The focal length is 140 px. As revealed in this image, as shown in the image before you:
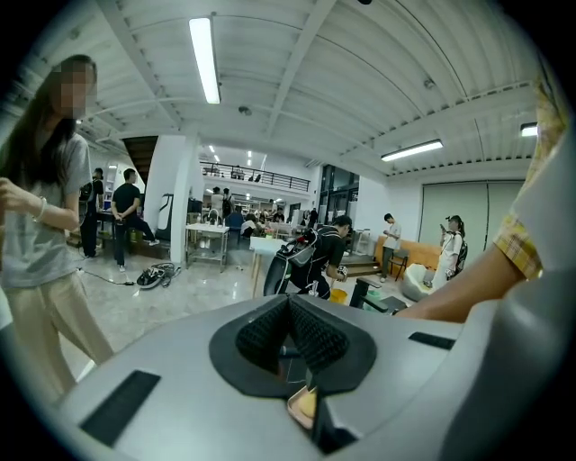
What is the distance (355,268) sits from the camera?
328.2 cm

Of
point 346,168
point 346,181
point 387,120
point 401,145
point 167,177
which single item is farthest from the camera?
point 346,181

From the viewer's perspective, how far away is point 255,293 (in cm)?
175.1

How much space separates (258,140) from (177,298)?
3.18m

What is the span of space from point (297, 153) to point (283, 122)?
0.88 meters

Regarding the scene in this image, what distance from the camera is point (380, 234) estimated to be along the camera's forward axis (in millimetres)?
3946

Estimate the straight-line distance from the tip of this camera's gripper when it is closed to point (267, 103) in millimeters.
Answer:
2693

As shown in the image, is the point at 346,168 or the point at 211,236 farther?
the point at 346,168

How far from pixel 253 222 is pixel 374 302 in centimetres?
408.6

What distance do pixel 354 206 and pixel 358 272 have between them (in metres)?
2.70

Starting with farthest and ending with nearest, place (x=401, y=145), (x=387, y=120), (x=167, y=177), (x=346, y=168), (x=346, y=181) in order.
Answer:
(x=346, y=181) → (x=346, y=168) → (x=167, y=177) → (x=401, y=145) → (x=387, y=120)

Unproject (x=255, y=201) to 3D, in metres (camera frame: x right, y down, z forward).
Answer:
(-1.192, -1.037, 4.932)

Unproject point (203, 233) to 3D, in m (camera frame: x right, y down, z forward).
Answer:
(-1.638, 0.090, 2.437)

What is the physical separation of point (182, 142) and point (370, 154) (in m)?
4.57

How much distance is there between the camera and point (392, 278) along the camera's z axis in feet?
9.77

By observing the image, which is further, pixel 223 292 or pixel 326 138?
pixel 326 138

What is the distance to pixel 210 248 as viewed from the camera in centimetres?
282.6

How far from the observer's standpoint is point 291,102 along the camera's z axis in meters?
1.71

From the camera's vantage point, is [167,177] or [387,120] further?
[167,177]

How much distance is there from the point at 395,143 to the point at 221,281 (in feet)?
13.93

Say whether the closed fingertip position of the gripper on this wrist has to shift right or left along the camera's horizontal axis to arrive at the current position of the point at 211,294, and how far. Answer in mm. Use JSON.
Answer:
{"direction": "left", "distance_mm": 1075}

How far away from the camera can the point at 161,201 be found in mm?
2544

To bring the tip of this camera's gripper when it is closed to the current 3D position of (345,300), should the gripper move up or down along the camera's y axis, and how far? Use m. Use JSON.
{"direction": "down", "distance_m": 1.073}

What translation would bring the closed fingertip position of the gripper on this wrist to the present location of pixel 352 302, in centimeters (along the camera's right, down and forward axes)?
(27.7, 26.7, 41.3)

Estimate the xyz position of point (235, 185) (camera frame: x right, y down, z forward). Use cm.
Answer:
(-186.6, -158.9, 460.7)

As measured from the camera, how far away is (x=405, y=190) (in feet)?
10.67

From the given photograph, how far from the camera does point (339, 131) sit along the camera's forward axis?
227.9cm
